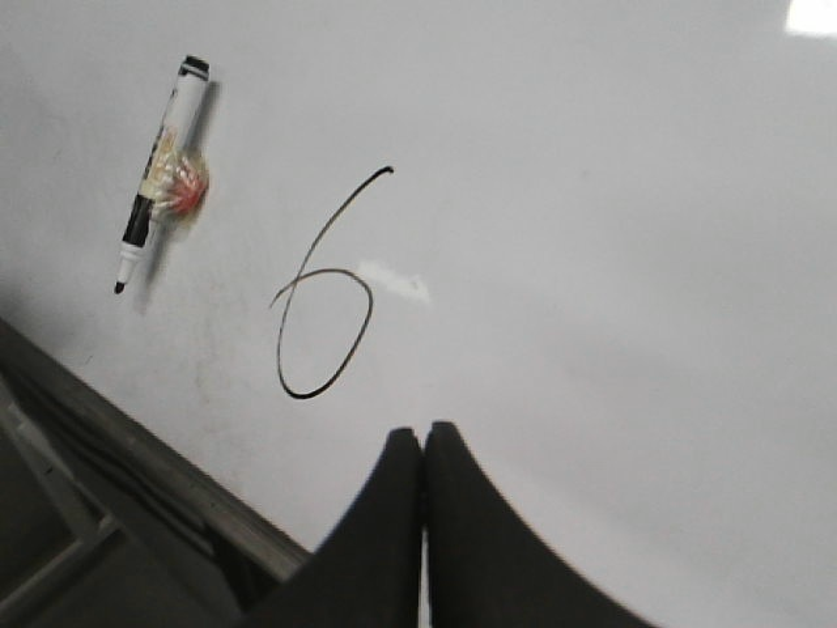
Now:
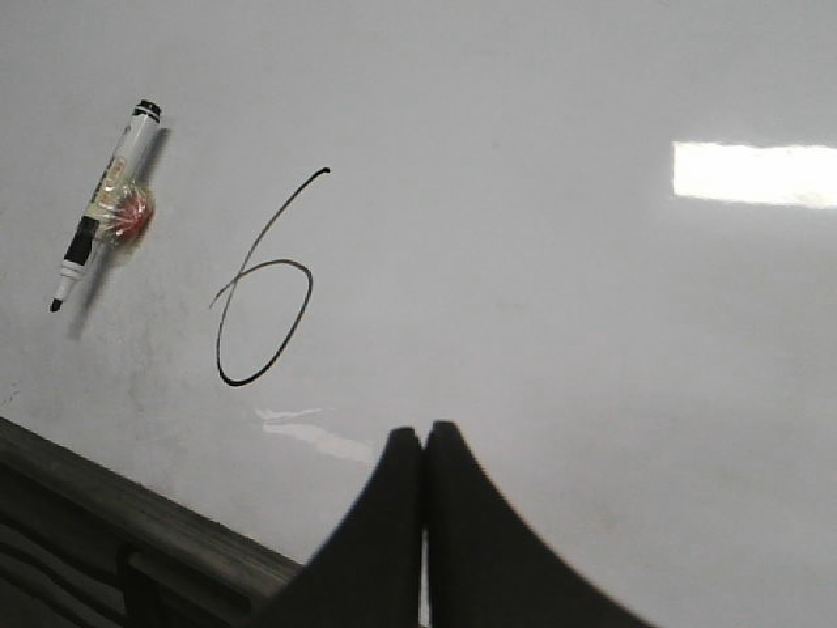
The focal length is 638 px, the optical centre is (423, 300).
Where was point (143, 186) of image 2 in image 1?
[195, 156]
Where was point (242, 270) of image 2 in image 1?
[301, 272]
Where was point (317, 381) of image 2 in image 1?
[377, 412]
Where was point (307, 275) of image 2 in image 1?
[368, 292]
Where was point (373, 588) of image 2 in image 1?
on the gripper
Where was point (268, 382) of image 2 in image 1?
[329, 400]
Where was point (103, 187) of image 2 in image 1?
[155, 162]
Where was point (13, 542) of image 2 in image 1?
[102, 479]
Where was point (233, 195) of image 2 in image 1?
[289, 182]
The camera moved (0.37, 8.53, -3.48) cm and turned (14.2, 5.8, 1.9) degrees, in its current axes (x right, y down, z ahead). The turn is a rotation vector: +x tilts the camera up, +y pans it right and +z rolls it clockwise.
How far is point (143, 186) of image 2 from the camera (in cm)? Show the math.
Same point in image 1: (195, 156)
Lens distortion: small
With the camera's turn undone = (195, 156) rotated by (-14.2, -5.8, -1.9) degrees = (123, 323)
Shift in y = 323 − 186 = 137 px
Pixels from centre = 323 − 300 = 23 px
Depth = (focal length × move down − pixels from centre × move ahead) ÷ shift = (638 × 8.53 − 23 × (-3.48)) ÷ 137 = (5442.14 − (-80.04)) ÷ 137 = 5522.18 ÷ 137 = 40.3 cm
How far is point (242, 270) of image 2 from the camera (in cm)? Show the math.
Same point in image 1: (301, 272)
Lens distortion: small
With the camera's turn undone = (301, 272) rotated by (-14.2, -5.8, -1.9) degrees = (231, 439)
Shift in y = 439 − 270 = 169 px
Pixels from centre = 439 − 300 = 139 px
Depth = (focal length × move down − pixels from centre × move ahead) ÷ shift = (638 × 8.53 − 139 × (-3.48)) ÷ 169 = (5442.14 − (-483.72)) ÷ 169 = 5925.86 ÷ 169 = 35.1 cm
